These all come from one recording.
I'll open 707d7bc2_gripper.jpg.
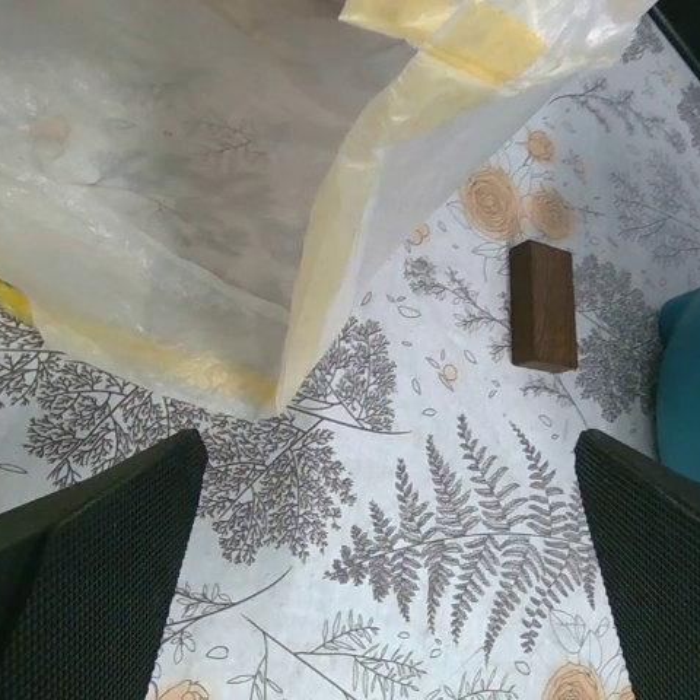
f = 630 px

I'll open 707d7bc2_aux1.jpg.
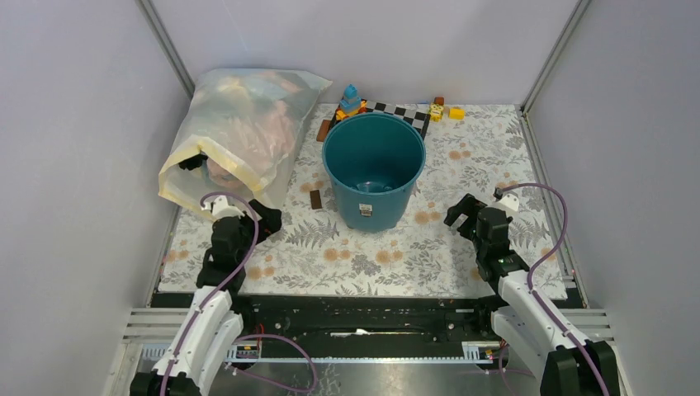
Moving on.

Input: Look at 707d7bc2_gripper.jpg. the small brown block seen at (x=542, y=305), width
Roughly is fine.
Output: Around 3 centimetres, I'd say.
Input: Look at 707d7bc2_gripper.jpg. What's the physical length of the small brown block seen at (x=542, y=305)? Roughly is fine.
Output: My estimate is 6 centimetres.
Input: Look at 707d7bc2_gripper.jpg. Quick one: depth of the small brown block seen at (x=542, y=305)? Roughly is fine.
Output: Roughly 30 centimetres.
